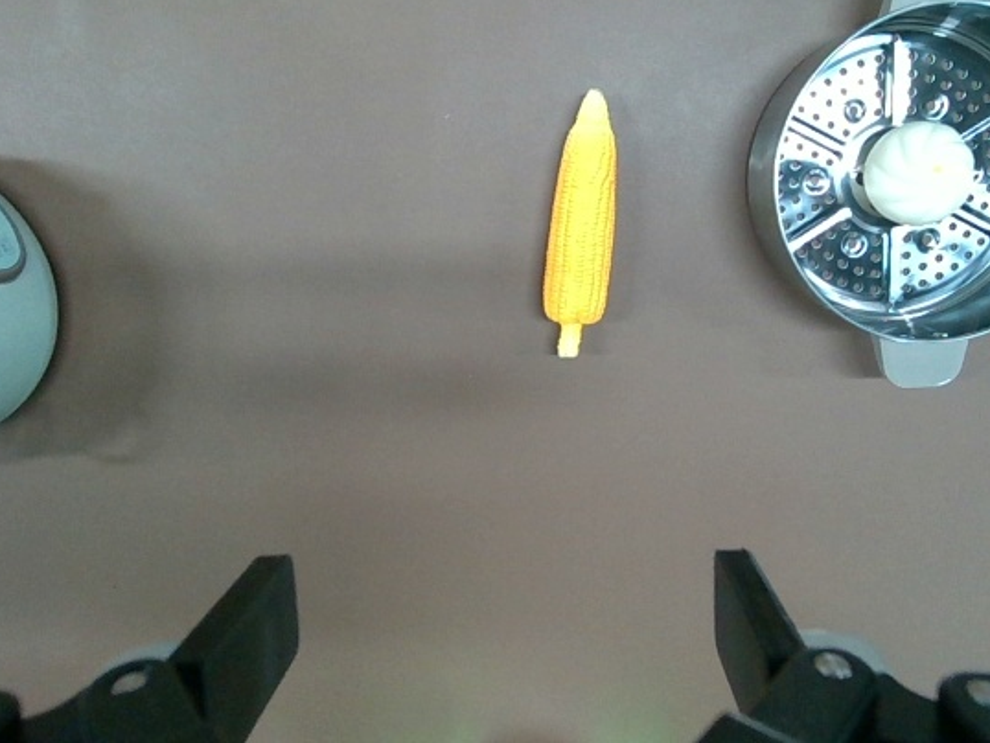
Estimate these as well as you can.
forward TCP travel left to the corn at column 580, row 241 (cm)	38.6
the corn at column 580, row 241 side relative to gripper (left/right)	right
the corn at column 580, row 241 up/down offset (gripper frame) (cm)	up by 6.3
